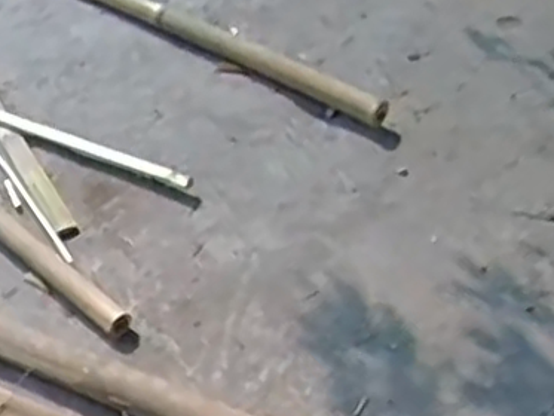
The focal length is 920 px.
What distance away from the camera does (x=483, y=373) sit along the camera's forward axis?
1117 mm

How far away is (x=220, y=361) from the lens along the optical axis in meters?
1.113

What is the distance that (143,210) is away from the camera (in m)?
1.310

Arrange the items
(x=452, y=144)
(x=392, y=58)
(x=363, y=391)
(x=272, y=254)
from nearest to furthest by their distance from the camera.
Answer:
(x=363, y=391), (x=272, y=254), (x=452, y=144), (x=392, y=58)

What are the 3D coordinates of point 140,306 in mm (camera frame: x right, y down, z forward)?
(-175, 127, 1171)

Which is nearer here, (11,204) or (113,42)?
(11,204)

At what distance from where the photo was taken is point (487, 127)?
154.6cm

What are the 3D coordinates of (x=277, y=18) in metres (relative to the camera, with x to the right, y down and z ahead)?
(0.000, -0.351, 1.702)

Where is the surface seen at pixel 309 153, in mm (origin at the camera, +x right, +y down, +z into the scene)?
(50, -84, 1434)

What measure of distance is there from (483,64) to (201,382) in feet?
2.850

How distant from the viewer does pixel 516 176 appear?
1.437 meters

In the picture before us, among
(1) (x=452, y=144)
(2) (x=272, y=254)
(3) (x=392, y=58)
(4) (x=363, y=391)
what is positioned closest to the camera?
(4) (x=363, y=391)

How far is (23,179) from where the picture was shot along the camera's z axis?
133.4cm

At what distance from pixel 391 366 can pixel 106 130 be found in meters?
0.598

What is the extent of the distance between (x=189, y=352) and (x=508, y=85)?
2.709 ft

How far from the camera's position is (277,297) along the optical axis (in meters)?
1.199

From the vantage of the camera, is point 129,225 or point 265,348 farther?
point 129,225

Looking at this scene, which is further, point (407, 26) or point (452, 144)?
point (407, 26)

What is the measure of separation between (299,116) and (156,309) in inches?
18.06

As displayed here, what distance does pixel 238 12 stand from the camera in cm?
169.0

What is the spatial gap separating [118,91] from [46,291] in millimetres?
459

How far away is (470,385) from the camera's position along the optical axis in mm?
1108

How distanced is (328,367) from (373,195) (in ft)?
1.127
